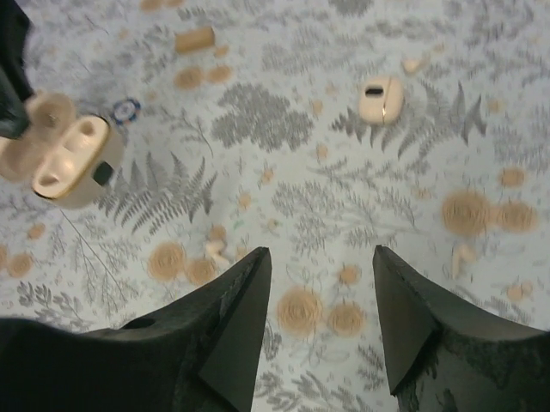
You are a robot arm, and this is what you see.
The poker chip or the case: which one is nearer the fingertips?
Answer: The case
